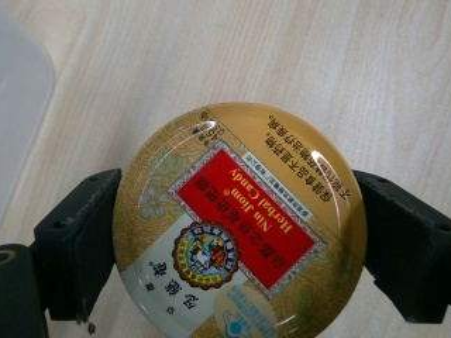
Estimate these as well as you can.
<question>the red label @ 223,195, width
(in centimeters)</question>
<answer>About 1.4 centimeters across.</answer>
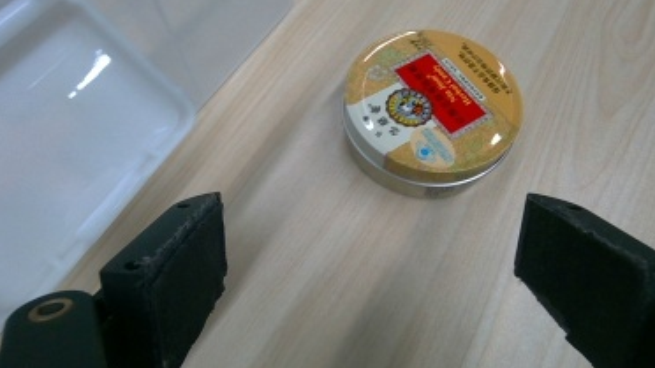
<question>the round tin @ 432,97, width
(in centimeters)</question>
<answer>About 6.8 centimeters across.</answer>
